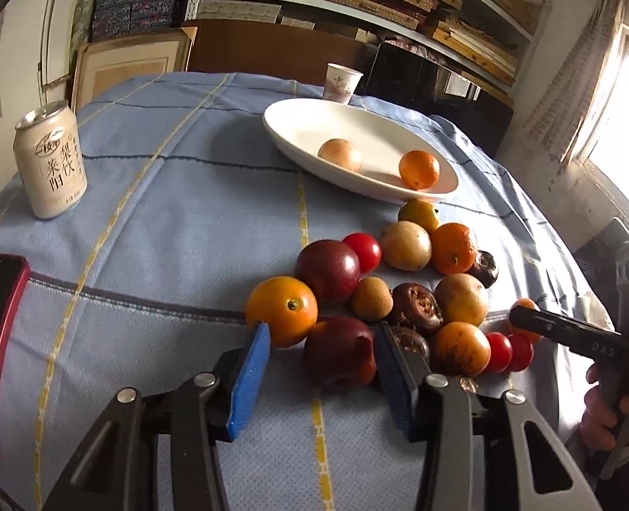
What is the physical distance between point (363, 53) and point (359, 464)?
146.3cm

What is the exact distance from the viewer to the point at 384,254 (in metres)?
0.209

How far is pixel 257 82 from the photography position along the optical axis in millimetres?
499

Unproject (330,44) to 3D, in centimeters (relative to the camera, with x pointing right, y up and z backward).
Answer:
(6.7, 100.8, -100.6)

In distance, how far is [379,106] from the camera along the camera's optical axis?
1.880 feet

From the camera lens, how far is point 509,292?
0.238 metres

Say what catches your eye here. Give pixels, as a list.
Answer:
- drink can (51, 165)

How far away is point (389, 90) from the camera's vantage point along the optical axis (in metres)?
1.121

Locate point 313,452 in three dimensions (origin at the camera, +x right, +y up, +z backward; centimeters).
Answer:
(-0.1, -9.6, -10.7)

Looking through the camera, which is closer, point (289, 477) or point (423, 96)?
point (289, 477)

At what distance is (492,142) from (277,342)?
182.3 cm

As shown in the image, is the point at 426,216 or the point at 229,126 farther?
the point at 229,126

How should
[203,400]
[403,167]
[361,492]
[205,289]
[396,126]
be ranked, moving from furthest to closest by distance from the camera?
[396,126], [403,167], [205,289], [361,492], [203,400]

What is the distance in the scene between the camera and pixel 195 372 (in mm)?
123

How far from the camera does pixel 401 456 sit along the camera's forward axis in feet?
0.361

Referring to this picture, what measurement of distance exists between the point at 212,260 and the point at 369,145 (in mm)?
294

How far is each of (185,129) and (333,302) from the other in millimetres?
284

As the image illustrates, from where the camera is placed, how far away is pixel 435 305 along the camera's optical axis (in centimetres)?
17.1
